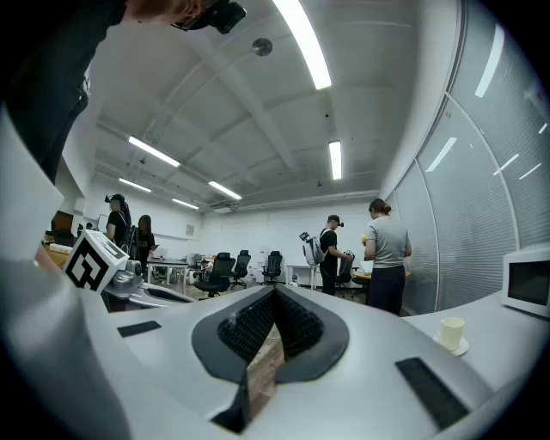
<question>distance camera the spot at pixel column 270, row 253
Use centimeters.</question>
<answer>415.1 cm</answer>
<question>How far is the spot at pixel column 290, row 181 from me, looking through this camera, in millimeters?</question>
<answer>4372 mm</answer>
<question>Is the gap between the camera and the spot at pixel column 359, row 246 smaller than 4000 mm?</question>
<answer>yes</answer>
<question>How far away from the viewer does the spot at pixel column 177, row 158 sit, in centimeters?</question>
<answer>319.9 cm</answer>
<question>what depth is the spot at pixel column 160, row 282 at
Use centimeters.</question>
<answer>269.4 cm</answer>
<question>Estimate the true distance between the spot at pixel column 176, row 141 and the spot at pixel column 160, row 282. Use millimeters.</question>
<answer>3826 mm</answer>
